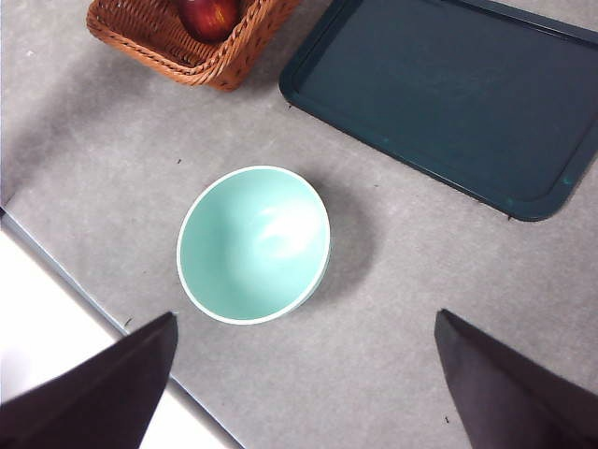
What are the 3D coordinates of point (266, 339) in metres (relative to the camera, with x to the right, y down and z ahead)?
(-0.032, 0.094, 0.340)

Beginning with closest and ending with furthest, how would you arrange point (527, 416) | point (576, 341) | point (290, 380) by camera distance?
point (527, 416) → point (576, 341) → point (290, 380)

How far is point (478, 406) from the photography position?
0.320ft

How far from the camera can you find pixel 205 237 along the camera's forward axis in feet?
1.105

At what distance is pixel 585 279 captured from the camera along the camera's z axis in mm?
290

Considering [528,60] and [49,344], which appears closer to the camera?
[528,60]

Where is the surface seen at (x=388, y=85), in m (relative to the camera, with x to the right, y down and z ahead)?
(0.073, -0.123, 0.376)

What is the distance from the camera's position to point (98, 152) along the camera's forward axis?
1.487ft

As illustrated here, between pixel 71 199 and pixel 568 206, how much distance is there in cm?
45.6

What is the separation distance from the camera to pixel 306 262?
34.7cm

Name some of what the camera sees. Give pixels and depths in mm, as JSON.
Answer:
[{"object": "basket", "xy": [186, 42], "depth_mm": 454}, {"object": "bowl", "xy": [253, 245], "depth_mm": 366}, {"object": "tray", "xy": [448, 94], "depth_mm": 356}]

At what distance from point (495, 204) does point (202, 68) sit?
0.862ft

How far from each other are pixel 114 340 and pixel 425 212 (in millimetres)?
292

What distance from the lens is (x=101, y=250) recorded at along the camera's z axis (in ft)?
1.352

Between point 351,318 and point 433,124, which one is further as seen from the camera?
point 433,124

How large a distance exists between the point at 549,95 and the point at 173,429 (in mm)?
398

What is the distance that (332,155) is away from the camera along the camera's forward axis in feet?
1.229

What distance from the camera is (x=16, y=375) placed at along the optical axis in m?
0.395
